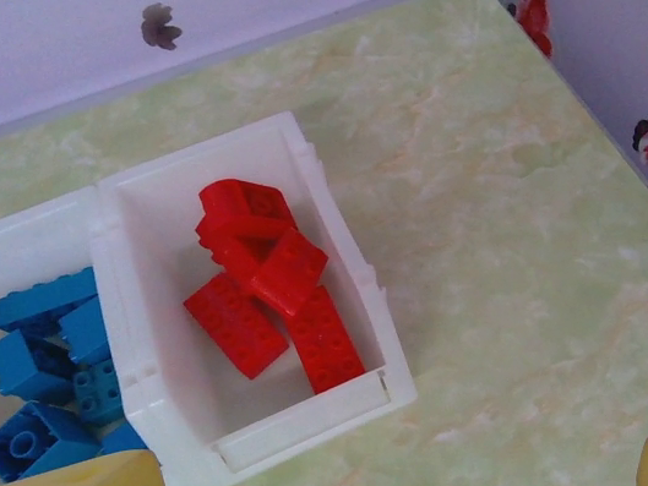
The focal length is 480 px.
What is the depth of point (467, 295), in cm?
31.7
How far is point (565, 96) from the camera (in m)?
0.38
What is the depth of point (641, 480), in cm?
9.3
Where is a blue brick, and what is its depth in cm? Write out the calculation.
Position in the image: (33, 367)
Edge pixels: (29, 400), (37, 339)
Span in pixels = √((37 − 29)² + (400 − 339)²) = 62 px
Actual span ≈ 3.4 cm
Distance from the camera = focal length × actual span / span in pixels = 480 × 3.4 / 62 = 26.3 cm
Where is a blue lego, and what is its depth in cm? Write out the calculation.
Position in the image: (31, 310)
Edge pixels: (39, 284), (55, 333)
Span in pixels = √((55 − 39)² + (333 − 284)²) = 52 px
Actual span ≈ 3.3 cm
Distance from the camera = focal length × actual span / span in pixels = 480 × 3.3 / 52 = 30.5 cm
